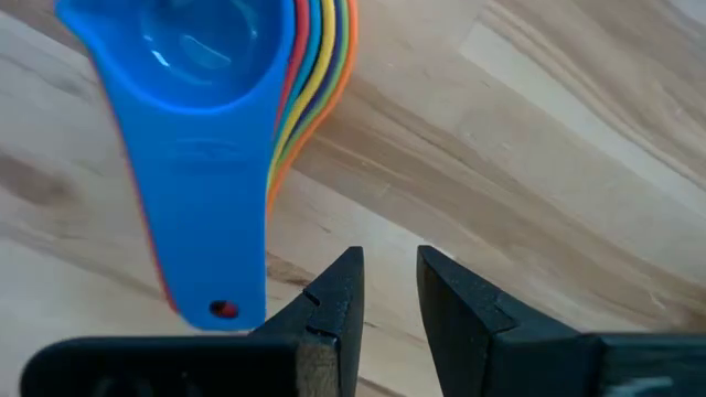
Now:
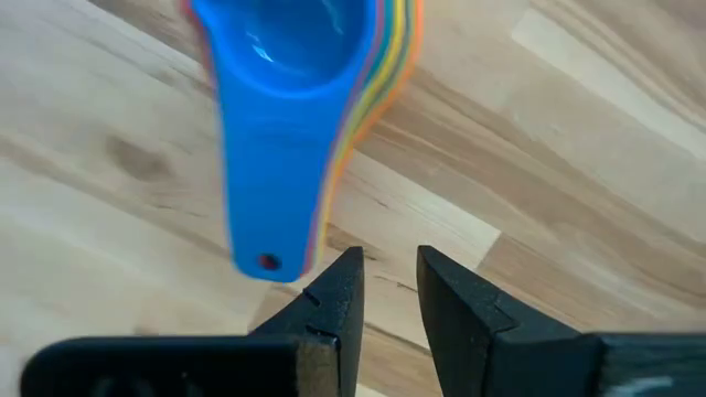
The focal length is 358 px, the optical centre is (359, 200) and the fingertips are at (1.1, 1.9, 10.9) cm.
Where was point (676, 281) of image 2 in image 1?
[627, 302]
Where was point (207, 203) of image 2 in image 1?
[126, 231]
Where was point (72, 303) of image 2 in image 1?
out of view
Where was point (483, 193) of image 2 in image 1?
[435, 216]
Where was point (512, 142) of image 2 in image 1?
[464, 162]
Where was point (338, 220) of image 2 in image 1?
[276, 248]
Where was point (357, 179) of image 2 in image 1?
[296, 201]
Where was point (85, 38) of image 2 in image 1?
out of view
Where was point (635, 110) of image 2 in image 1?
[587, 132]
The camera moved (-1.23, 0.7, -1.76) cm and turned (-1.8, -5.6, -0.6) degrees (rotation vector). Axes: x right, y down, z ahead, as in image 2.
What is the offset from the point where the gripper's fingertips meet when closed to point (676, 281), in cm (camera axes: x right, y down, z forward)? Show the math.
In image 1: (627, 302)
Lens distortion: small
Without the rotation = (627, 302) rotated by (1.8, 5.6, 0.6) degrees = (682, 301)
Shift in y = 301 − 281 = 20 px
Pixels from centre = 301 − 200 = 101 px
Depth = (focal length × move down − pixels from centre × move ahead) / shift = (358 × 0.7 − 101 × (-1.76)) / 20 = (250.6 − (-177.76)) / 20 = 428.36 / 20 = 21.4 cm
Right of the camera ≈ 19.2 cm
Down from the camera ≈ 5.0 cm
Offset = (right, down, depth) − fingertips = (19.2, 5.0, 21.4) − (1.1, 1.9, 10.9) = (18.1, 3.1, 10.5) cm
Between the fingers? no
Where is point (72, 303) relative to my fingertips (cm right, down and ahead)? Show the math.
In image 1: out of view, so can't triangulate
Depth ≈ 22.3 cm
Right of the camera ≈ -18.2 cm
Down from the camera ≈ 6.6 cm
Offset = (right, down, depth) − fingertips = (-18.2, 6.6, 22.3) − (1.1, 1.9, 10.9) = (-19.3, 4.7, 11.4) cm
Between the fingers? no
